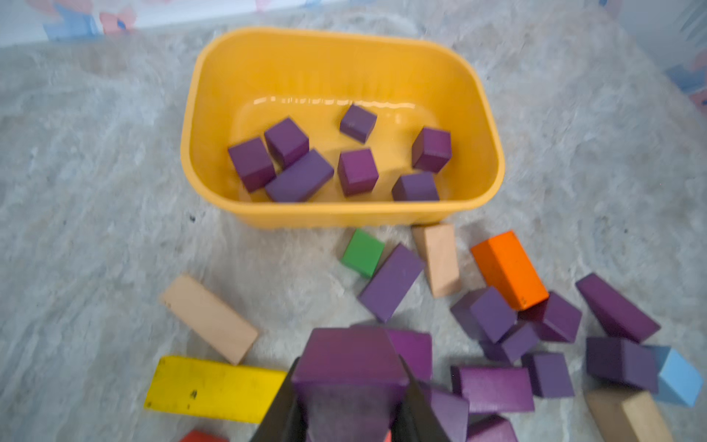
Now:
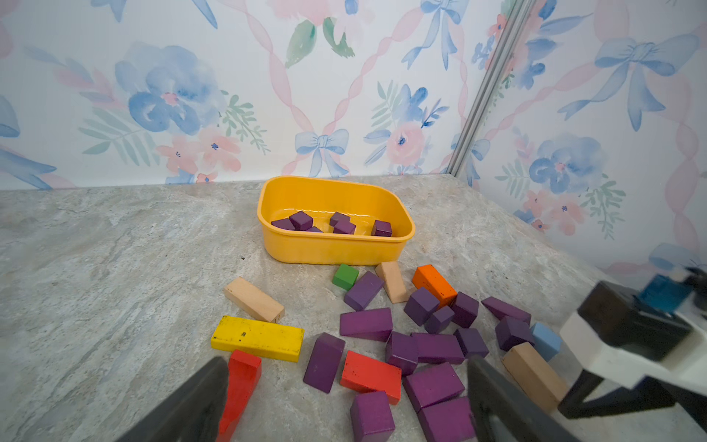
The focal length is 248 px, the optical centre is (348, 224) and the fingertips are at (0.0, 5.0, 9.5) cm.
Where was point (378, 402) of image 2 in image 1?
out of view
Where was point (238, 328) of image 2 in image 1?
[184, 383]
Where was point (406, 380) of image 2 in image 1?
out of view
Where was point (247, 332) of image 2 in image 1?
[199, 390]
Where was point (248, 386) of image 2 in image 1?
out of view
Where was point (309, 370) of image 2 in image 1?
out of view
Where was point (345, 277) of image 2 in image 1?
[360, 264]
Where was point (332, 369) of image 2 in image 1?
out of view
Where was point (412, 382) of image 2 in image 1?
out of view
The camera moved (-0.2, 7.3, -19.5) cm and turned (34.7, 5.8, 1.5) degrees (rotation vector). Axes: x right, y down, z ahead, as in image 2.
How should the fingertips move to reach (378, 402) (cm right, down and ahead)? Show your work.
Same point in image 1: out of view, so can't triangulate
Estimated depth ≈ 22.1 cm
Right of the camera ≈ 2.7 cm
Down from the camera ≈ 14.9 cm
From the fingertips = (right, down, depth) - fingertips = (2.7, 14.9, 22.1) - (0.0, 5.0, 9.5) = (2.7, 9.9, 12.6) cm
If I closed now, would that point be between the fingertips? no
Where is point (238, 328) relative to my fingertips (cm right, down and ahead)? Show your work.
Same point in image 1: (184, 383)
Lens distortion: small
With the camera's turn undone = (184, 383) rotated by (-34.7, -5.8, -1.5) degrees = (-108, 926)
Disparity in y = 926 - 328 = 598 px
Pixels from centre = 926 - 224 = 702 px
Depth = (focal length × move down - pixels from centre × move ahead) / disparity = (248 × 7.3 - 702 × (-19.5)) / 598 = (1810.4 - (-13689)) / 598 = 15499.4 / 598 = 25.9 cm
Right of the camera ≈ -11.6 cm
Down from the camera ≈ 10.2 cm
From the fingertips = (right, down, depth) - fingertips = (-11.6, 10.2, 25.9) - (0.0, 5.0, 9.5) = (-11.6, 5.2, 16.4) cm
If I closed now, would that point be between the fingertips? no
